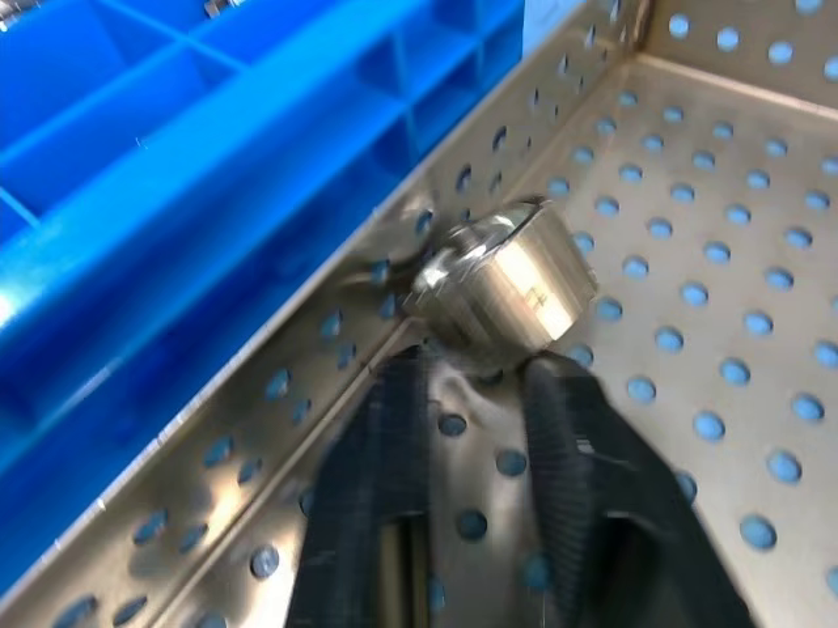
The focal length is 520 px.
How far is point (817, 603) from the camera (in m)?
0.091
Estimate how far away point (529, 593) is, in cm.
9.6
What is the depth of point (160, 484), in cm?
8.0
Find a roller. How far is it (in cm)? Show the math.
Position in the image: (504, 281)
Edges: (432, 327), (574, 244)
Size in pixels = √((574 - 432)² + (327 - 244)²) = 164 px
Physical size ≈ 3.2 cm
Distance from the camera = focal length × physical size / size in pixels = 520 × 3.2 / 164 = 10.1 cm
